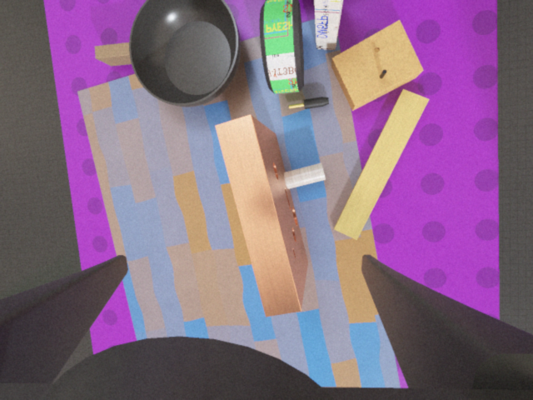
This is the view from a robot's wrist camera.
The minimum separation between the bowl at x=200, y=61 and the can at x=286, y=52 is 3.0 centimetres.
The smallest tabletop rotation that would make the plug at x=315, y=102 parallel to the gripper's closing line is 6 deg.
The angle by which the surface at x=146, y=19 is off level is 80 deg.
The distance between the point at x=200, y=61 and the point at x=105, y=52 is 11.4 centimetres.
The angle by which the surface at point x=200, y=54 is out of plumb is 90 deg.
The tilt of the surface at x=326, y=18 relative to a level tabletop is 90 deg.
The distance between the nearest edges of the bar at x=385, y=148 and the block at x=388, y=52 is 0.5 centimetres.
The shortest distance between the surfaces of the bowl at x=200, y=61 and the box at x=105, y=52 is 1.0 centimetres.
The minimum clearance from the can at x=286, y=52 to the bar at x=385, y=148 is 9.9 centimetres.
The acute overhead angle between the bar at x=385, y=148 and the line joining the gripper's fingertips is 65 deg.
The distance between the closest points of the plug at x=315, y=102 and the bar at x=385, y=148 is 6.6 centimetres.
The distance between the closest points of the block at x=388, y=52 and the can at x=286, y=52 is 3.0 centimetres.
